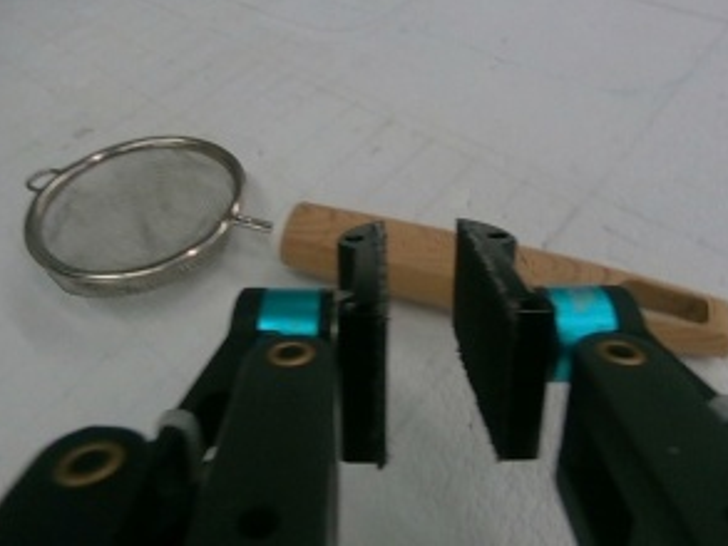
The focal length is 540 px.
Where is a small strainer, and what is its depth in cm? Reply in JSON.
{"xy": [132, 217], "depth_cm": 19.4}
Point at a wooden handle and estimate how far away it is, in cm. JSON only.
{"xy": [689, 316], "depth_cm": 13.7}
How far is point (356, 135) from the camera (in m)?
0.209
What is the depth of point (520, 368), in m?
0.074
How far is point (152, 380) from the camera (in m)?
0.151
